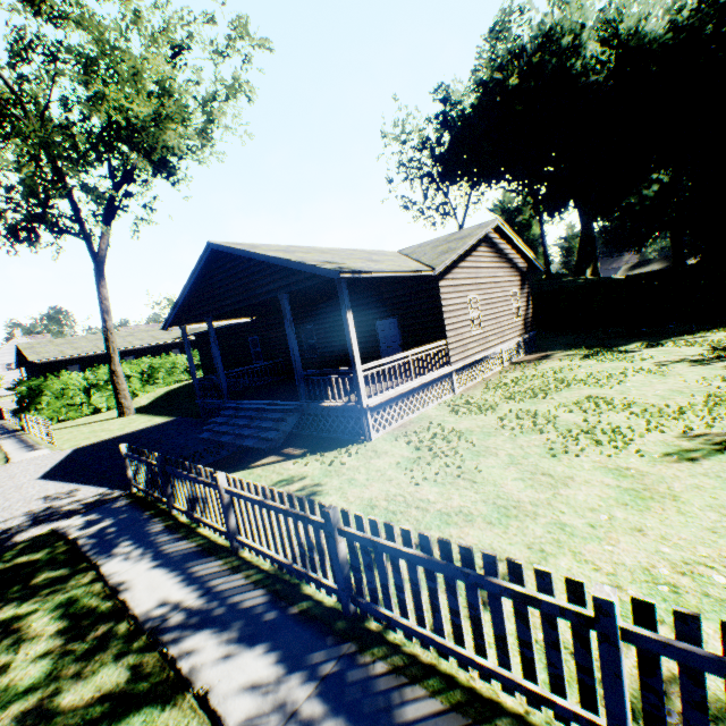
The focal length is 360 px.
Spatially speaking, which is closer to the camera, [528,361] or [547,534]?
[547,534]

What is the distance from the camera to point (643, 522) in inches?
187

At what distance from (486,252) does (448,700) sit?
1622 cm

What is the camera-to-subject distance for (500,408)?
35.3ft

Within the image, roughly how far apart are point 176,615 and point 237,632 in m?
1.00

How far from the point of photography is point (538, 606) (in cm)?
255

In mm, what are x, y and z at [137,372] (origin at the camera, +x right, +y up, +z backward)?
(-18648, -799, -30062)

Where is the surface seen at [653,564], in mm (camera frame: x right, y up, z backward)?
(3244, -2245, -4047)

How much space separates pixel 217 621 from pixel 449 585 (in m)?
2.89

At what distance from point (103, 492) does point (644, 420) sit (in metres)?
13.3

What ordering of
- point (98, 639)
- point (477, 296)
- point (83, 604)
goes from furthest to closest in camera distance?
point (477, 296) → point (83, 604) → point (98, 639)

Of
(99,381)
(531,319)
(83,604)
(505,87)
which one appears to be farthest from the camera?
(505,87)

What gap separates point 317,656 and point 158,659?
1.75 m

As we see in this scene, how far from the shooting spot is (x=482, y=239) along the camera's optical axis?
16.1 m

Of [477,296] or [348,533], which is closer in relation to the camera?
[348,533]

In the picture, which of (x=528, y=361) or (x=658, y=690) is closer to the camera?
(x=658, y=690)

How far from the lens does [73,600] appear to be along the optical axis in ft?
16.6

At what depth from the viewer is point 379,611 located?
3711 millimetres

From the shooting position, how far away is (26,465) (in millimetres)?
13945

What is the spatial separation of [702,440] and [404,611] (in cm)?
671

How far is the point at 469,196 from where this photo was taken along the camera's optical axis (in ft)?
136

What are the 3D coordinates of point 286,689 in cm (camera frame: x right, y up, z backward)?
(-69, -292, -325)

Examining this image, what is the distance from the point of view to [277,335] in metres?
19.9
